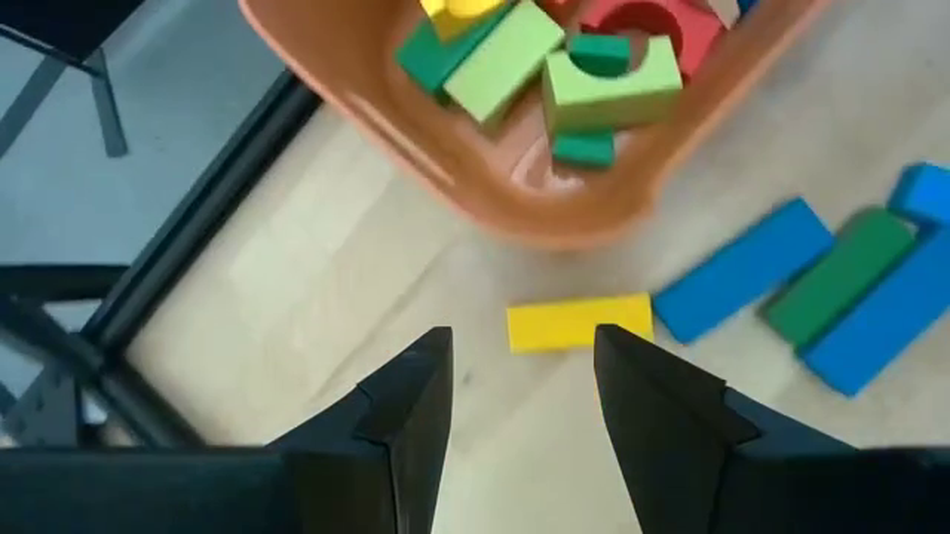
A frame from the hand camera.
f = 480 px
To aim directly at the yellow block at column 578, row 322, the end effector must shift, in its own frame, down.
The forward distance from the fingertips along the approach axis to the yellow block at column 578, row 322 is 5.4 inches.
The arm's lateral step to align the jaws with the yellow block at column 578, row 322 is 1.7 inches to the right.
